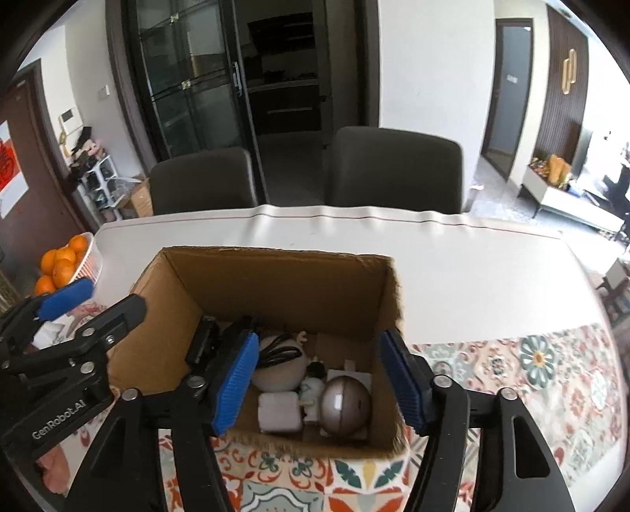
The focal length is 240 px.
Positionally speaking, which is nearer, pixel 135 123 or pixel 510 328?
pixel 510 328

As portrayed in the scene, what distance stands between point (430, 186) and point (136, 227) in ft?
2.69

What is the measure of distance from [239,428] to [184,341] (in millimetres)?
126

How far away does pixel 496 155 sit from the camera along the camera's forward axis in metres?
2.50

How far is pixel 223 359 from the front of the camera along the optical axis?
92 millimetres

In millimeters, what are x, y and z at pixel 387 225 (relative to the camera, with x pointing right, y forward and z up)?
(134, 451, 90)

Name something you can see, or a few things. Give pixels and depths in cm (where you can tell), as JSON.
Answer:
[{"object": "shiny brown ball", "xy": [347, 405], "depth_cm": 20.1}, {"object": "patterned cloth", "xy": [532, 378]}, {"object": "open cardboard box", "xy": [275, 282], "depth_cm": 22.8}, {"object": "small figurine", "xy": [312, 387], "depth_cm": 23.3}, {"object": "white adapter", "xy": [278, 411], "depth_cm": 21.7}]

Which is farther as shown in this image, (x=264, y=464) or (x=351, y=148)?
(x=351, y=148)

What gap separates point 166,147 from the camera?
1268mm

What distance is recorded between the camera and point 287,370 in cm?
24.8

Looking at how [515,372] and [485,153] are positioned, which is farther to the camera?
[485,153]

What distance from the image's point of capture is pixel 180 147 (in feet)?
4.27

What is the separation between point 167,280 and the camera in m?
0.23

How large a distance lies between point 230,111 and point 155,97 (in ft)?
1.91

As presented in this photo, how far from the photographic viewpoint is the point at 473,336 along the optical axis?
11.28 inches

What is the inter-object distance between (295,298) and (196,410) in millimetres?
182

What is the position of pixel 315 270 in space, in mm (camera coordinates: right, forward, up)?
(-3, 207, 1)

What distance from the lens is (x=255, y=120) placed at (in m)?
2.69
